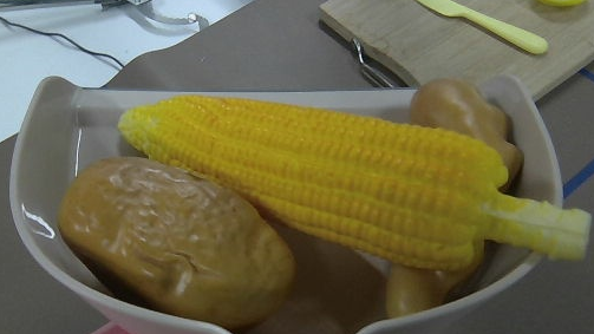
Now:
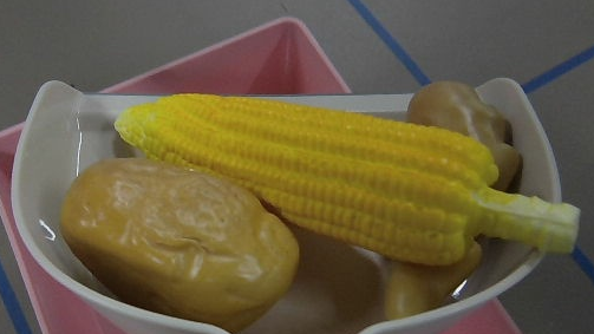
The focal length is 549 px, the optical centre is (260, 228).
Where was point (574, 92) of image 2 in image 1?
[478, 314]
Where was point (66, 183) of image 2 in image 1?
moved
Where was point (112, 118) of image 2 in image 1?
moved
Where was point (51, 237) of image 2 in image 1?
moved
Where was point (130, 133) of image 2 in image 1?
moved
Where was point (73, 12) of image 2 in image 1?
out of view
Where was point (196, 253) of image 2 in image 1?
moved
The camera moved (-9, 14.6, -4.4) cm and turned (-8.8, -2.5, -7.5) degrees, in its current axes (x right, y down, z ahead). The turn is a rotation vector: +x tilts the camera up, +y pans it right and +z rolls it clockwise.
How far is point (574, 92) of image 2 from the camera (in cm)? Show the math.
Match in image 1: (478, 314)
Lens distortion: small
Without the rotation = (478, 314) rotated by (8.8, 2.5, 7.5) degrees = (495, 259)
Shift in y = 259 − 92 = 167 px
Pixels from centre = 259 − 228 = 31 px
Depth = (focal length × move down − pixels from centre × move ahead) ÷ shift = (549 × 14.6 − 31 × (-4.4)) ÷ 167 = (8015.4 − (-136.4)) ÷ 167 = 8151.8 ÷ 167 = 48.8 cm
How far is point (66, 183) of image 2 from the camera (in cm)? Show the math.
Match in image 1: it moved, so can't triangulate
Estimated depth ≈ 22.3 cm
